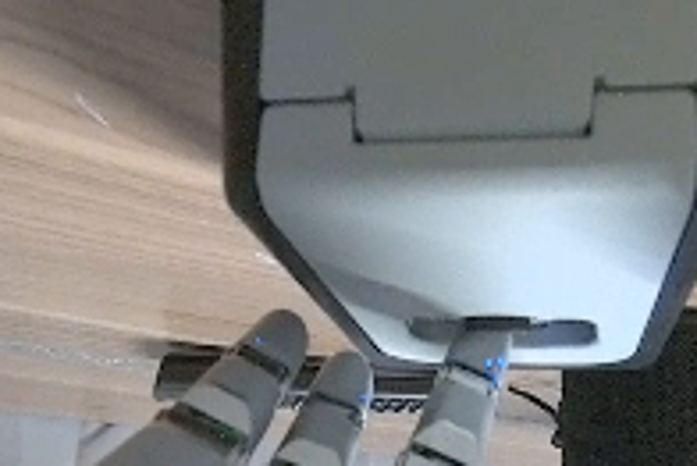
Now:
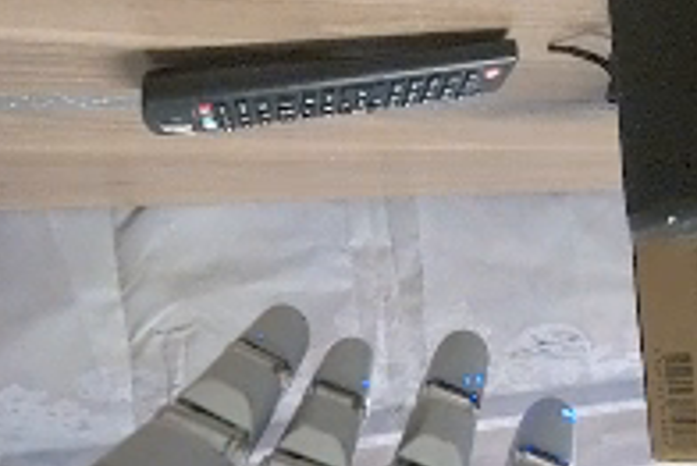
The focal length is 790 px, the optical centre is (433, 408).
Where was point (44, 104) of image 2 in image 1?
[60, 355]
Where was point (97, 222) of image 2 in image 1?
[66, 432]
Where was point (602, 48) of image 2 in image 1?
[552, 400]
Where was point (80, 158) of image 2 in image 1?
[72, 387]
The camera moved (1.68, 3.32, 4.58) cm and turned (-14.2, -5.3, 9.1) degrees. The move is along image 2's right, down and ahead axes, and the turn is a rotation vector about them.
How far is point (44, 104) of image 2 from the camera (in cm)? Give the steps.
Same point in image 1: (60, 355)
Lens distortion: small, but non-square pixels can throw off triangulation
Estimated depth ~ 38.6 cm
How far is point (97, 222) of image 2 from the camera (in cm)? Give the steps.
Same point in image 1: (66, 432)
Lens distortion: small, but non-square pixels can throw off triangulation
Estimated depth ~ 63.0 cm
